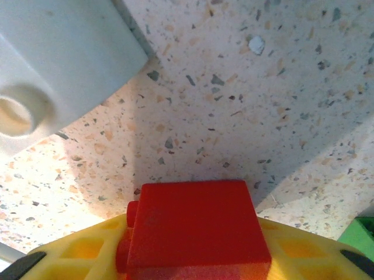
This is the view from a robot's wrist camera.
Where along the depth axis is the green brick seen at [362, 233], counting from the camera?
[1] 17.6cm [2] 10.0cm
2

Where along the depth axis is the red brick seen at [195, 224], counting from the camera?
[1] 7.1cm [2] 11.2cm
1

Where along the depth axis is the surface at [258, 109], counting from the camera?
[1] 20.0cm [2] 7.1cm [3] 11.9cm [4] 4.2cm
2

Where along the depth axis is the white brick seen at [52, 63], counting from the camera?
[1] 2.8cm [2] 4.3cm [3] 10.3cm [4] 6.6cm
2

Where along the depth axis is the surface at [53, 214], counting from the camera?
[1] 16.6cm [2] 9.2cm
2

